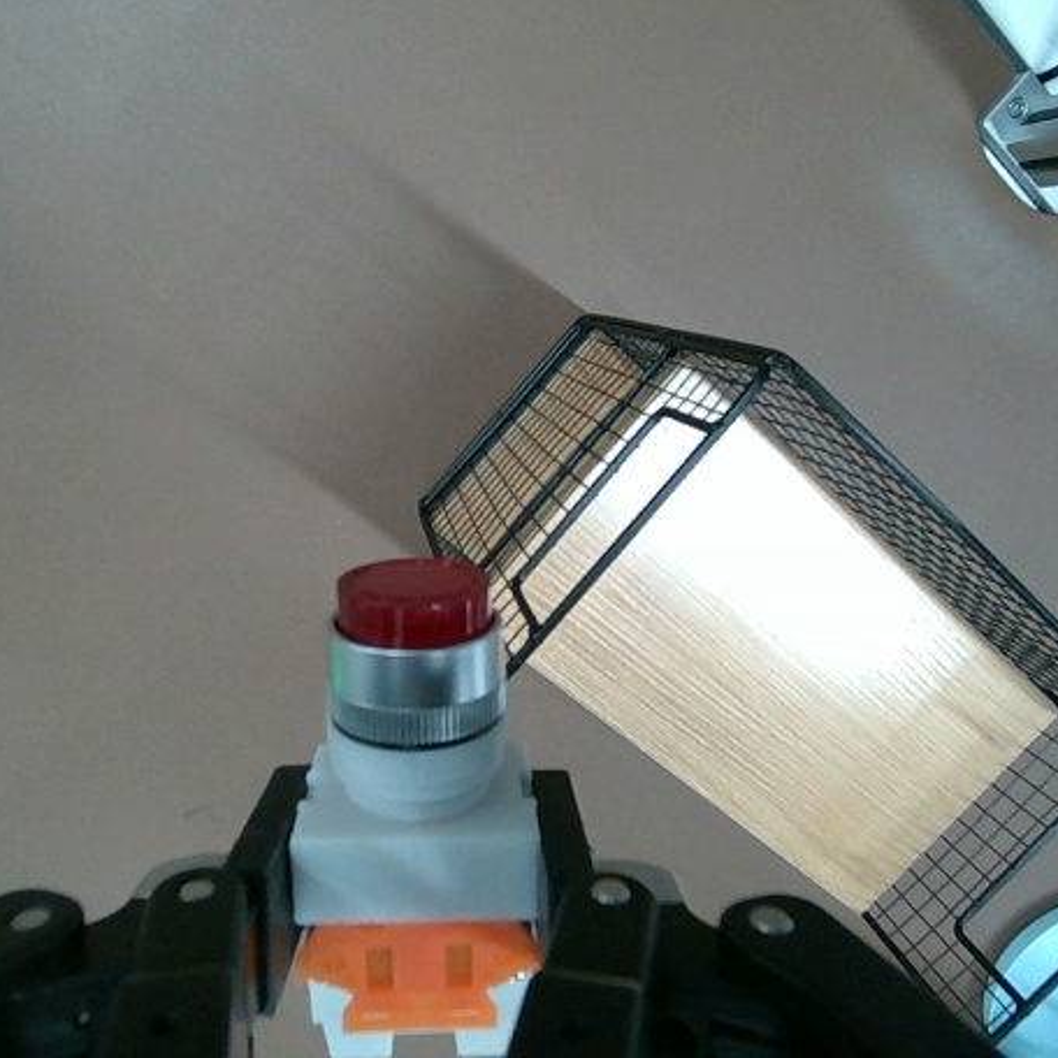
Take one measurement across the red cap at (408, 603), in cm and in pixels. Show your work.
Real size ≈ 2.2 cm
Edges: (339, 603), (490, 603)
Size in the image = 490 - 339 = 151 px
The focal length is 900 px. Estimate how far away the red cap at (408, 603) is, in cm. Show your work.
Distance from the camera = focal length · real size / size in the image = 900 · 2.2 / 151 = 13.1 cm
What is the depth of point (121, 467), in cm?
52.3
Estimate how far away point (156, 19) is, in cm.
46.7
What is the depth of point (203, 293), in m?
0.505
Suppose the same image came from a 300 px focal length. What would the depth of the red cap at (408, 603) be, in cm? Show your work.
Distance from the camera = focal length · real size / size in the image = 300 · 2.2 / 151 = 4.4 cm
